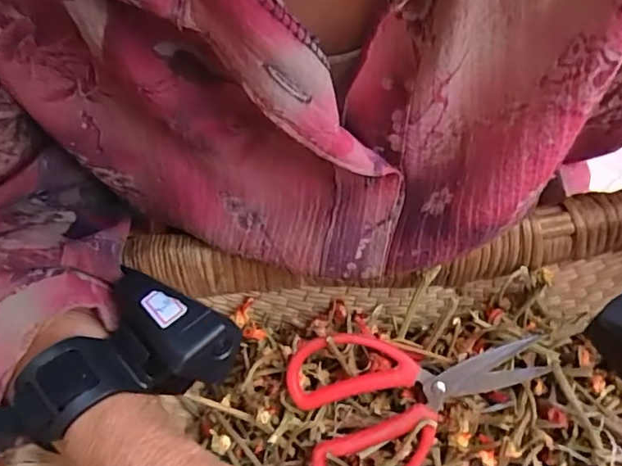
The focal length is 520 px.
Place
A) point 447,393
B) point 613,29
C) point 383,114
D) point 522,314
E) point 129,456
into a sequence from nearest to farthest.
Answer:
point 613,29 < point 129,456 < point 383,114 < point 447,393 < point 522,314

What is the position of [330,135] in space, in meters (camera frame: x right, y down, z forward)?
(0.007, -0.035, 0.191)

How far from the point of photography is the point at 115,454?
0.628ft

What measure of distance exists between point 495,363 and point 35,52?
0.860 feet

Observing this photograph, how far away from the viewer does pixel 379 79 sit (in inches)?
8.19

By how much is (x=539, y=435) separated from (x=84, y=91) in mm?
285

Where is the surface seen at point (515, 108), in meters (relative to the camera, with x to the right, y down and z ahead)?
(0.080, -0.049, 0.205)

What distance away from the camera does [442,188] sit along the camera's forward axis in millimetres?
240

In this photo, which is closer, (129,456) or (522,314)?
(129,456)

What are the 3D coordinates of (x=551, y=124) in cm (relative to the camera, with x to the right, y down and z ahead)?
(8.9, -4.0, 19.2)

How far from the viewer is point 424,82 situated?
0.196 m

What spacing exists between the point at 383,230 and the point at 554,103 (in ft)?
0.310

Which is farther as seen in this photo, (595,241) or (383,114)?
(595,241)

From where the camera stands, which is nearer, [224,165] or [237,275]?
[224,165]

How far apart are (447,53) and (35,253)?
198 millimetres

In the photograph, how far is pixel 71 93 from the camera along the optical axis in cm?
22.2

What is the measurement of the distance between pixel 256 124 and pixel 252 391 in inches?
6.51

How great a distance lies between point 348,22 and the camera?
0.193 meters

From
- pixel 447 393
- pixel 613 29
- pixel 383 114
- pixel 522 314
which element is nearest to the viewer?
pixel 613 29

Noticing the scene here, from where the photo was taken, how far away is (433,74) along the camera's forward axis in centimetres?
19.1

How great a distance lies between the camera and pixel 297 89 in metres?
0.179

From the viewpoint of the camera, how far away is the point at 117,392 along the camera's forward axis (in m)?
0.217

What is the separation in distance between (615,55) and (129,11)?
0.543ft
